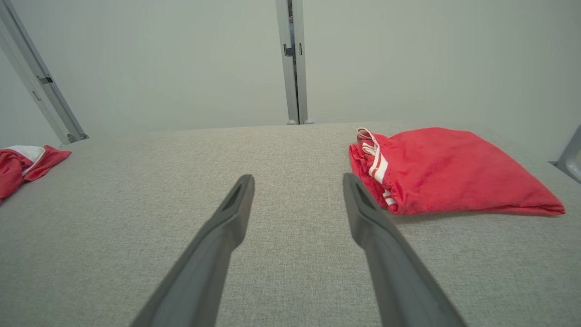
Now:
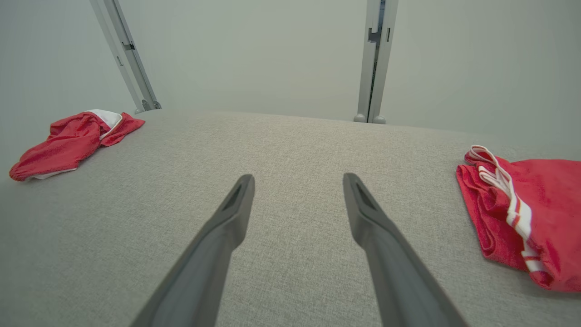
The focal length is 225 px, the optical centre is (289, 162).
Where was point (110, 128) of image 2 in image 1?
[33, 162]
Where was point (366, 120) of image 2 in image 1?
[297, 124]
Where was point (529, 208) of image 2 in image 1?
[387, 163]
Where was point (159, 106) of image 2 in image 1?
[86, 137]
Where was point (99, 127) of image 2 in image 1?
[20, 163]
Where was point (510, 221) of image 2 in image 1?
[371, 174]
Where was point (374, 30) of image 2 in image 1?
[288, 46]
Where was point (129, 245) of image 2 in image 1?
[64, 260]
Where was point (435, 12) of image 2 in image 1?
[333, 28]
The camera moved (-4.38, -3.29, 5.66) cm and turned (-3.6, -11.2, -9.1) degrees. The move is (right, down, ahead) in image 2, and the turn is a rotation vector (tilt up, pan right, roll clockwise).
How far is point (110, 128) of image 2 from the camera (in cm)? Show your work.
In image 1: (33, 162)
Lens distortion: too large to triangulate
Depth ~ 44.3 cm
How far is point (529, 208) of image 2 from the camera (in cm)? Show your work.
In image 1: (387, 163)
Lens distortion: too large to triangulate
Depth ~ 19.1 cm
